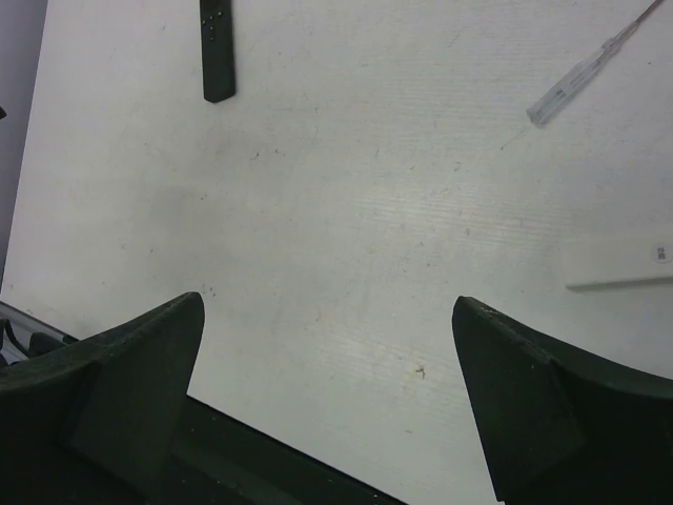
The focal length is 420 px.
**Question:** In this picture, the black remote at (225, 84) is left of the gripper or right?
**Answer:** Left, as far as I can tell.

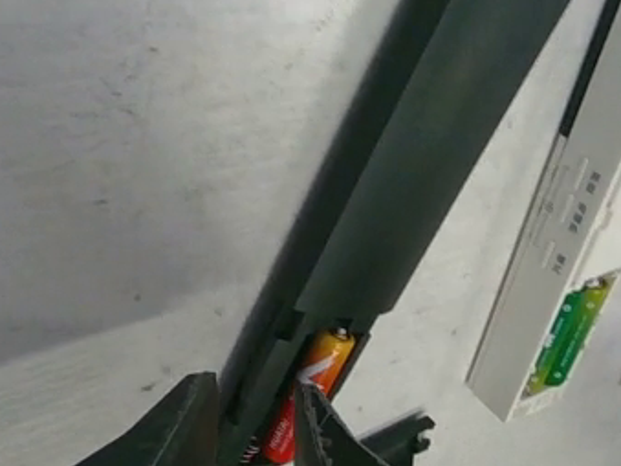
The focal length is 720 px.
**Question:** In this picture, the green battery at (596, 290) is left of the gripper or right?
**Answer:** Right, as far as I can tell.

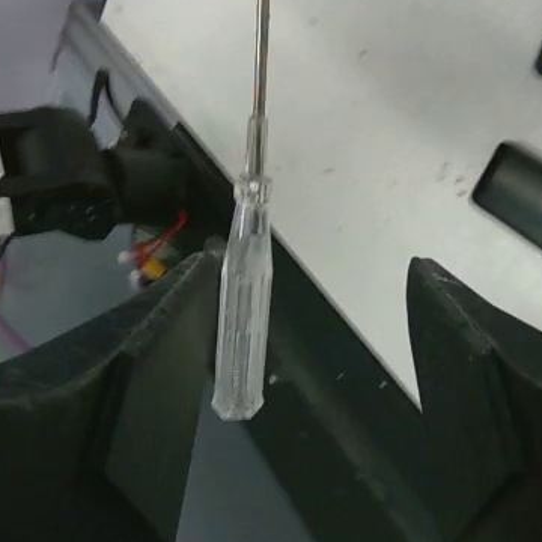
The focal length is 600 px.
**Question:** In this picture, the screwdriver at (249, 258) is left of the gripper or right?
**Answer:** Left, as far as I can tell.

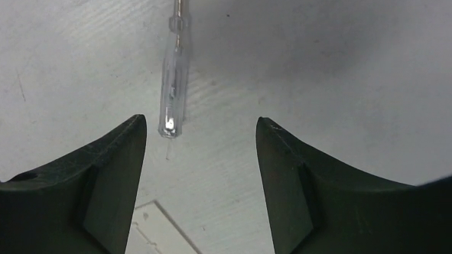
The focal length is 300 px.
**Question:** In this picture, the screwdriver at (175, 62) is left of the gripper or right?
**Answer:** Left, as far as I can tell.

